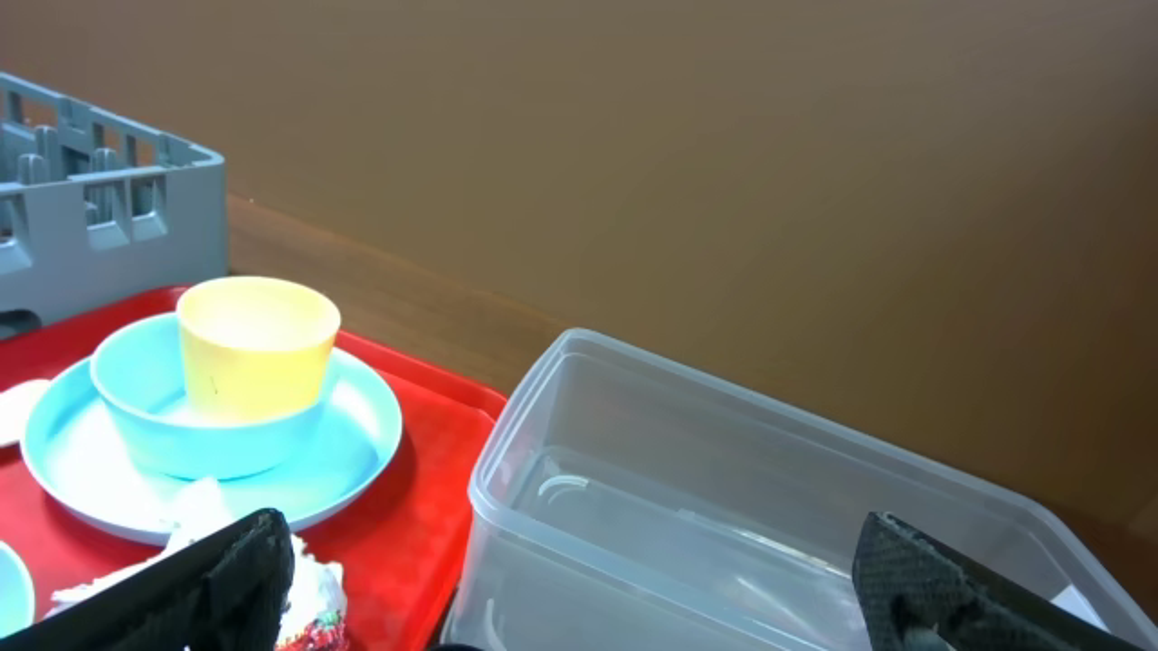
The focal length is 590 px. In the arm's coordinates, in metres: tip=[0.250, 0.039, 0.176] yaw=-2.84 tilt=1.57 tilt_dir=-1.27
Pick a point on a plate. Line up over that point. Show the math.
Plate: at (346, 443)
Going straight down, the gripper lands: below the image
Gap right in the image ≈ -0.091 m
Gap up in the image ≈ 0.220 m
Image right, in the arm's axes = (cos(yaw), sin(yaw)) = (cos(-2.84), sin(-2.84)) = (-0.955, -0.297)
Image up, in the arm's axes = (-sin(yaw), cos(yaw)) = (0.297, -0.955)
Move = gap right × image right + gap up × image up = -0.091 × (-0.955, -0.297) + 0.220 × (0.297, -0.955) = (0.152, -0.183) m
Goal = tip + move = (0.250, 0.039) + (0.152, -0.183) = (0.402, -0.144) m
Length of the move = √(0.152² + (-0.183)²) = 0.238 m
Lined up before the move (within 0.02 m)? 0.238 ≥ 0.02, so no
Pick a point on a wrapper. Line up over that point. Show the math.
Wrapper: at (315, 594)
Going straight down, the gripper lands: below the image
Gap right in the image ≈ -0.060 m
Gap up in the image ≈ 0.086 m
Image right, in the arm's axes = (cos(yaw), sin(yaw)) = (cos(-2.84), sin(-2.84)) = (-0.955, -0.297)
Image up, in the arm's axes = (-sin(yaw), cos(yaw)) = (0.297, -0.955)
Move = gap right × image right + gap up × image up = -0.060 × (-0.955, -0.297) + 0.086 × (0.297, -0.955) = (0.083, -0.064) m
Goal = tip + move = (0.250, 0.039) + (0.083, -0.064) = (0.333, -0.025) m
Length of the move = √(0.083² + (-0.064)²) = 0.105 m
Lined up before the move (within 0.02 m)? 0.105 ≥ 0.02, so no
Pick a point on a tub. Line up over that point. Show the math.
Tub: at (760, 472)
Going straight down, the gripper lands: below the image
Gap right in the image ≈ 0.167 m
Gap up in the image ≈ 0.235 m
Image right, in the arm's axes = (cos(yaw), sin(yaw)) = (cos(-2.84), sin(-2.84)) = (-0.955, -0.297)
Image up, in the arm's axes = (-sin(yaw), cos(yaw)) = (0.297, -0.955)
Move = gap right × image right + gap up × image up = 0.167 × (-0.955, -0.297) + 0.235 × (0.297, -0.955) = (-0.090, -0.274) m
Goal = tip + move = (0.250, 0.039) + (-0.090, -0.274) = (0.160, -0.235) m
Length of the move = √((-0.090)² + (-0.274)²) = 0.288 m
Lined up before the move (within 0.02 m)? 0.288 ≥ 0.02, so no
